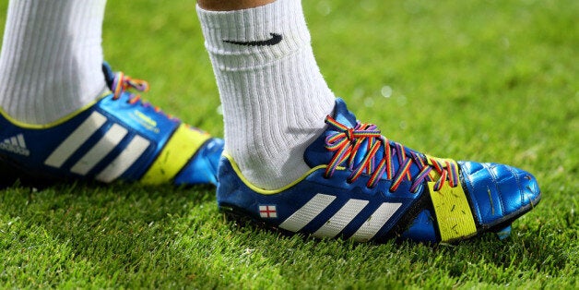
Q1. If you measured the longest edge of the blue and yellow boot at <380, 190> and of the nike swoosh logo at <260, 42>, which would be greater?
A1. That's the blue and yellow boot.

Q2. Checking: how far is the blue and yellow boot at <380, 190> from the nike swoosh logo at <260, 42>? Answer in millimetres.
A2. 171 mm

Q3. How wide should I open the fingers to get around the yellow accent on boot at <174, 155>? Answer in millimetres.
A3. Around 28 mm across.

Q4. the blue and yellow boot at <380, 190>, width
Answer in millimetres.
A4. Close to 99 mm.

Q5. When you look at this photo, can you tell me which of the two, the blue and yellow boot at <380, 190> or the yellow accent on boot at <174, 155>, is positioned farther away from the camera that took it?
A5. The yellow accent on boot is deeper.

